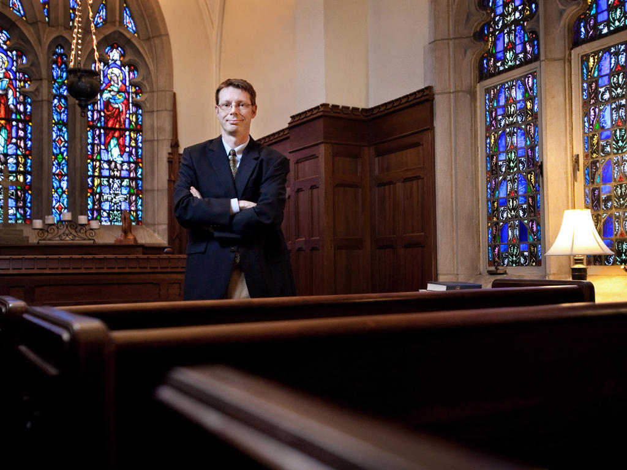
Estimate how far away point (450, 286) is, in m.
3.27
